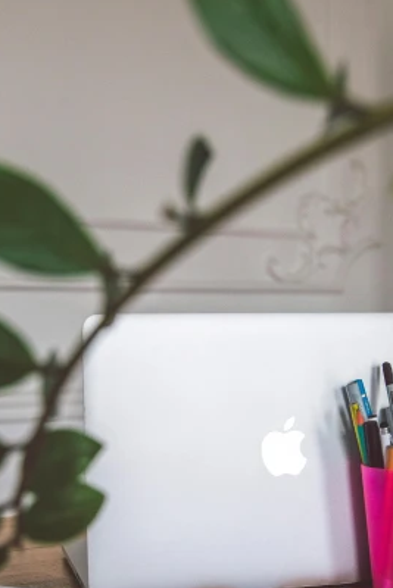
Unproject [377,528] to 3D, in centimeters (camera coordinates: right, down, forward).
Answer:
(15, 19, 70)

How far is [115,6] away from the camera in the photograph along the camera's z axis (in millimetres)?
2496

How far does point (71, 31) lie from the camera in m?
2.43

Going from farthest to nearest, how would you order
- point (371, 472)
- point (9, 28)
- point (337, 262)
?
point (337, 262)
point (9, 28)
point (371, 472)

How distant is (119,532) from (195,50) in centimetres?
211

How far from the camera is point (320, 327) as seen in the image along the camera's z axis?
0.76m

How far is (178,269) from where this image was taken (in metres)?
2.48

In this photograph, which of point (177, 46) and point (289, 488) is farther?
point (177, 46)

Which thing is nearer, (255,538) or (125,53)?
(255,538)

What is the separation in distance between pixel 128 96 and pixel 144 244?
16.1 inches

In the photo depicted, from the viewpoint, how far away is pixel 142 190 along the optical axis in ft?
8.21

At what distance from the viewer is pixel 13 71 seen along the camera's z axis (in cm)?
234

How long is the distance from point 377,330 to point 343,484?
138 mm

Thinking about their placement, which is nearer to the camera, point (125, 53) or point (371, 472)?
point (371, 472)

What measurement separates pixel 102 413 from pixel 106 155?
182 cm

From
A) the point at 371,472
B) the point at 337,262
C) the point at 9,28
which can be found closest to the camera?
the point at 371,472

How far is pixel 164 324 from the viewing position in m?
0.72

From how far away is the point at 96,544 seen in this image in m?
0.69

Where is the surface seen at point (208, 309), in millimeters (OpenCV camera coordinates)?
(34, 47, 2557)

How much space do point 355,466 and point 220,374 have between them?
147 millimetres

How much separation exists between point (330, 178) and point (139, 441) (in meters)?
2.16

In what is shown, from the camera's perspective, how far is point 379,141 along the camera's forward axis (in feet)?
9.12

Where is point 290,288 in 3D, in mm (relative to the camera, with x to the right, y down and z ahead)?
(287, -13, 2700)
